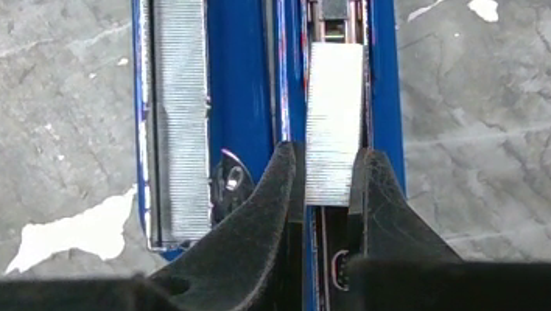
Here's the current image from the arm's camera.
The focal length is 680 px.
**At what distance from the camera does point column 316, row 153 appear? Reply in plain English.**
15.5 cm, roughly.

**What's the range from the camera to point column 371, row 97? Reply in plain English.**
That's 17.4 cm.

**At what distance from the camera does point column 262, row 16 appear? Reply in plain English.**
Roughly 18.3 cm.

**For this image, is point column 346, row 61 less than 20 cm away from the camera?**
yes

**camera to point column 385, row 288 distance pls
Reply in plain English.**
Somewhere near 4.1 cm.

